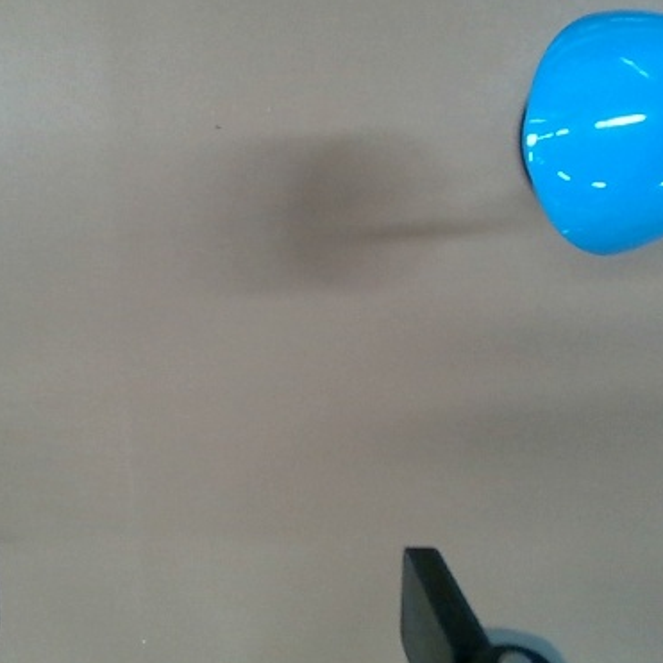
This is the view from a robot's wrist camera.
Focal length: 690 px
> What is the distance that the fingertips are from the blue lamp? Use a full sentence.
The blue lamp is located 267 millimetres from the end effector's fingertips.
